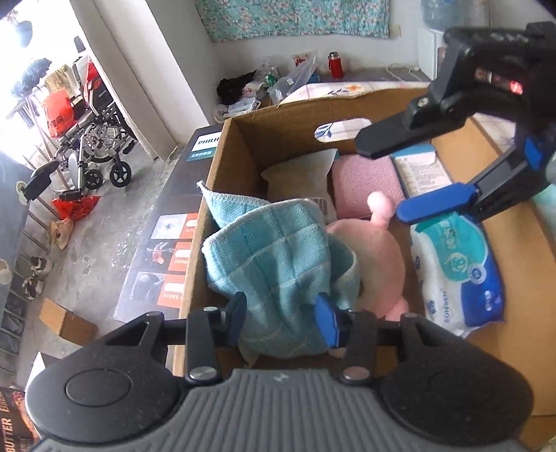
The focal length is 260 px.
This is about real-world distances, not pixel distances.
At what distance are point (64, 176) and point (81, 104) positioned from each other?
595mm

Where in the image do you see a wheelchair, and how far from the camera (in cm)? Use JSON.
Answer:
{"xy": [94, 139], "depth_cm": 118.9}

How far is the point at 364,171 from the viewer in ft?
1.014

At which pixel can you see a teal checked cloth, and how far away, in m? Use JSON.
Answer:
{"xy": [278, 264], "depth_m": 0.187}

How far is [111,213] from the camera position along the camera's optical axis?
133.6 centimetres

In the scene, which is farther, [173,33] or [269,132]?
[173,33]

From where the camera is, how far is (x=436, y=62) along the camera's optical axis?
1164 millimetres

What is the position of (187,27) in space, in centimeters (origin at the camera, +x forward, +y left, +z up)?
(109.7, 55.6, 123.2)

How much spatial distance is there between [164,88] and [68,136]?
2.535 ft

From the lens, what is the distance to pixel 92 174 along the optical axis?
1.528 m

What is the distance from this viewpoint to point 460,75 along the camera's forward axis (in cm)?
6.7

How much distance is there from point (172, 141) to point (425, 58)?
5.858 feet

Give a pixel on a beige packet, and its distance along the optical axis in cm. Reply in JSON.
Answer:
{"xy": [299, 181], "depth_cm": 31.7}

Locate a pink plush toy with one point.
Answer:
(375, 257)

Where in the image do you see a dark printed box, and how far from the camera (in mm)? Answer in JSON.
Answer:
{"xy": [167, 240], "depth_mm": 441}

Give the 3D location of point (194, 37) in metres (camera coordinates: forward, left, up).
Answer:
(1.180, 0.533, 1.213)

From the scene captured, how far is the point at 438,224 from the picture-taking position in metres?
0.220

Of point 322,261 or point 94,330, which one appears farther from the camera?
point 94,330

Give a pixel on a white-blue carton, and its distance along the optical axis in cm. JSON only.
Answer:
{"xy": [422, 170], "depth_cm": 28.8}

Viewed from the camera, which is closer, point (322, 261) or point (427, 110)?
point (427, 110)

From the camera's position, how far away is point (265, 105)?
1473mm

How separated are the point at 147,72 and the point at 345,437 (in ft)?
5.220

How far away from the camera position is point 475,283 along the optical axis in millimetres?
182
